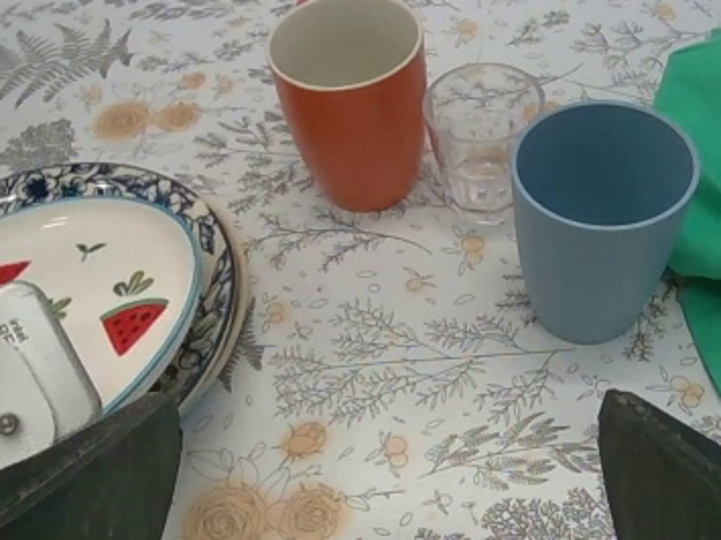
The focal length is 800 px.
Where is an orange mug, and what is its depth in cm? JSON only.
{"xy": [350, 98], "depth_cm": 39.1}
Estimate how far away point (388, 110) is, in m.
0.41
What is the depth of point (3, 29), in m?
0.64
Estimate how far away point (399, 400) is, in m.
0.40
